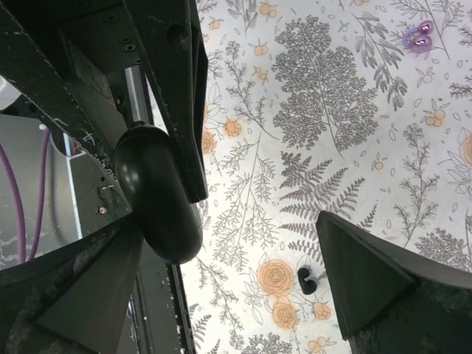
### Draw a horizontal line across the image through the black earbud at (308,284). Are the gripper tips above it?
yes

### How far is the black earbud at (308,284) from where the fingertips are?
~21.1 cm

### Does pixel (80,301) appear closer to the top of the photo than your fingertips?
no

